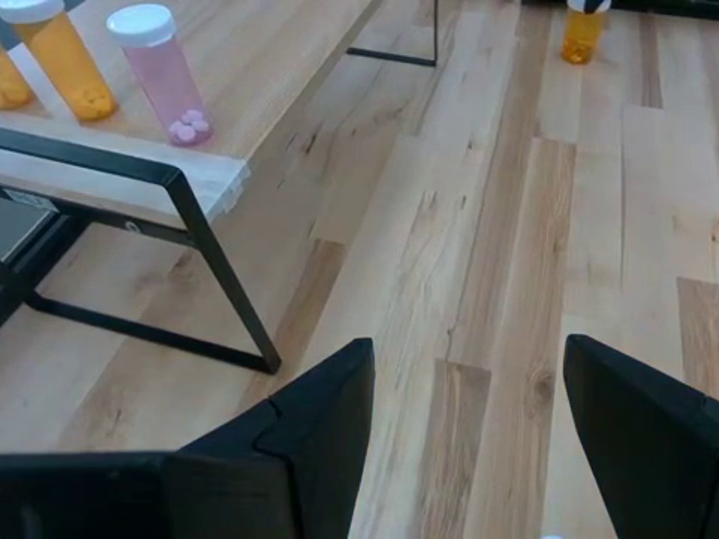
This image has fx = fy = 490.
To land the fingertips on the small pink bottle near 141,24, translate the gripper 13.2cm left, 8.6cm up and 13.4cm forward.
